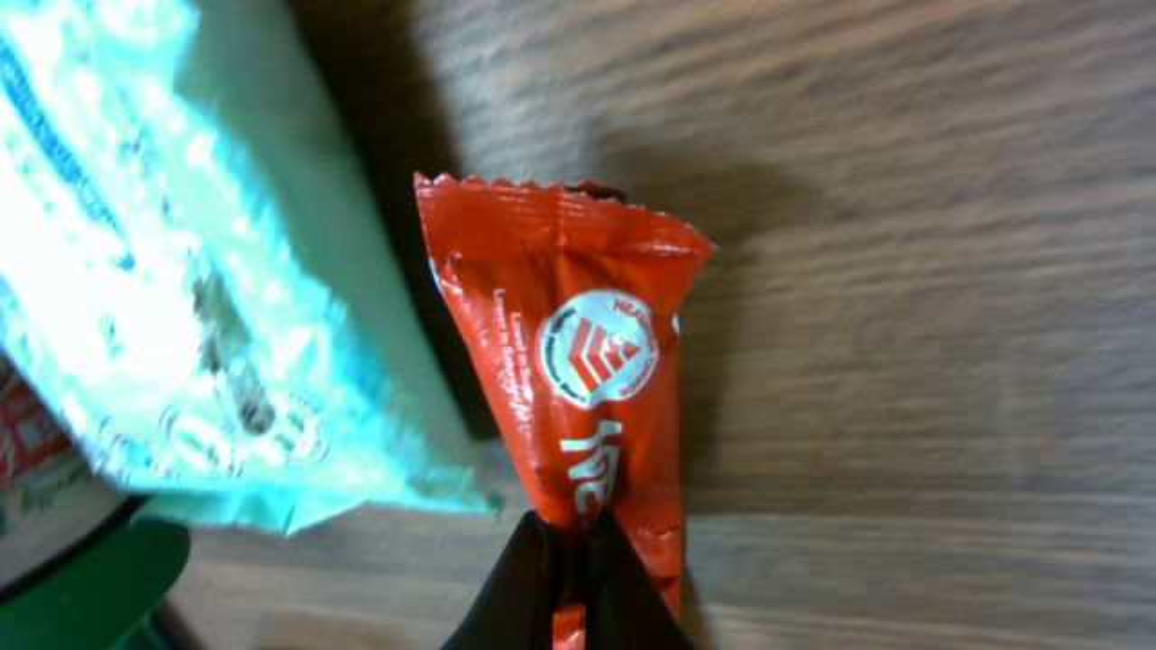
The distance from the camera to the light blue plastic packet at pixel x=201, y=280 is 77 mm.
